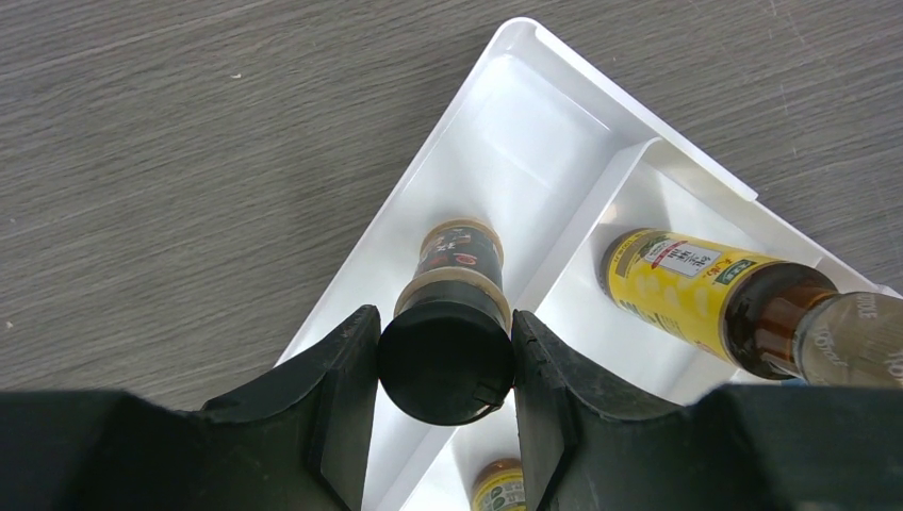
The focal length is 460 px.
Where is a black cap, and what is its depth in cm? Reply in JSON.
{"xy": [443, 350], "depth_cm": 12.2}
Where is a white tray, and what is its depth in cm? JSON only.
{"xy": [549, 159], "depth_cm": 23.2}
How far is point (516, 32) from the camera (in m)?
0.196
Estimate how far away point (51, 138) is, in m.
0.223
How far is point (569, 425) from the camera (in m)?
0.074
